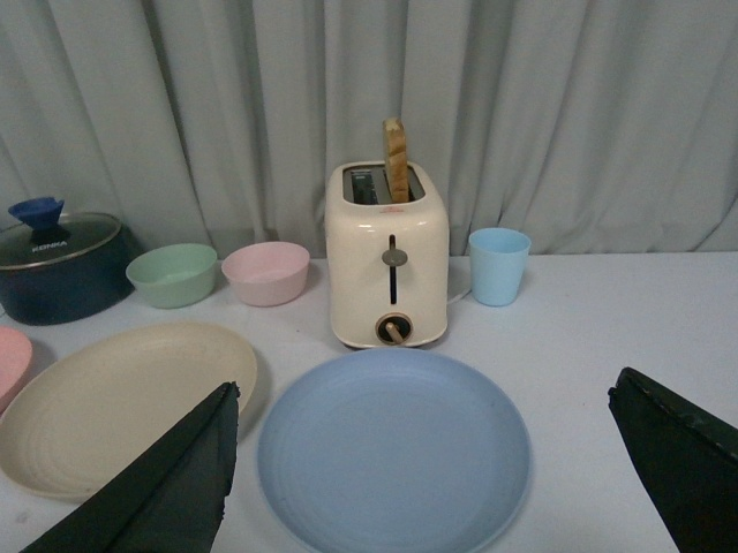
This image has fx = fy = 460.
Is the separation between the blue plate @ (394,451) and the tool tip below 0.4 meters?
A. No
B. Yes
B
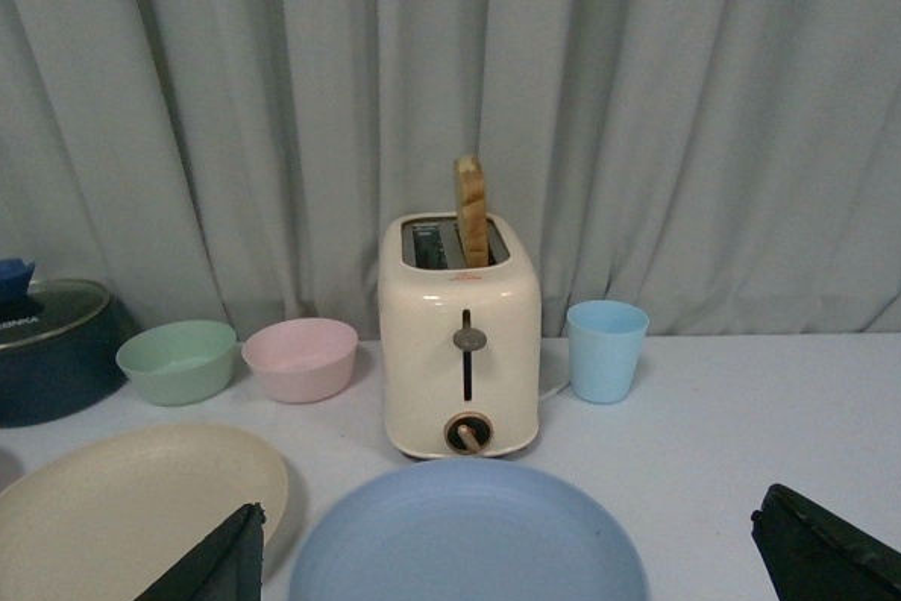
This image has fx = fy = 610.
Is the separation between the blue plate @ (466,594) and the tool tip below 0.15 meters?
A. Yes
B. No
B
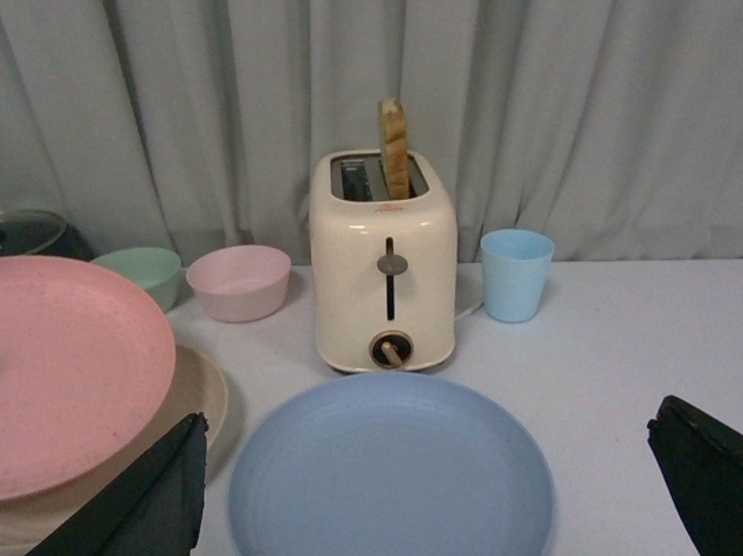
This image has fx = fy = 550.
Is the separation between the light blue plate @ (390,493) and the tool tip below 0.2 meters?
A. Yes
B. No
B
